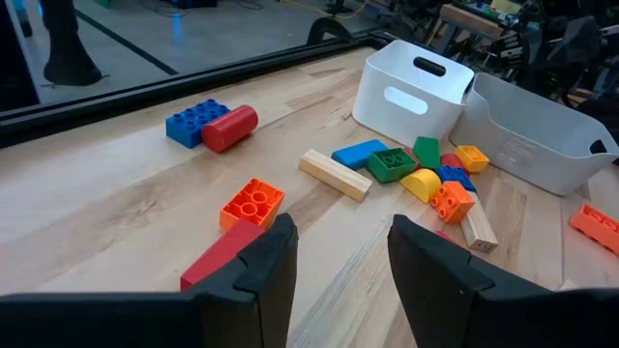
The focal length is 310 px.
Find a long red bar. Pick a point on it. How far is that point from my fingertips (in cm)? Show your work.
Where the fingertips would meet: at (341, 231), depth: about 11.0 cm
Long red bar: at (218, 256), depth: about 20.3 cm
Ahead = object depth - fingertip depth = 20.3 - 11.0 = 9.3 cm
Right of the fingertips: about -7.2 cm
Down from the fingertips: about 3.3 cm
Straight-line distance = sqrt(ahead^2 + right^2 + down^2) = sqrt(9.3^2 + (-7.2)^2 + 3.3^2) = 12.2 cm
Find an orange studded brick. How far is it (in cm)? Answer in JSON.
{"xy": [250, 202], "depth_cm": 25.7}
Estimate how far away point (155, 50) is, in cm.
241.6
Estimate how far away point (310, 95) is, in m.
0.471
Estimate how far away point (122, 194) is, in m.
0.255
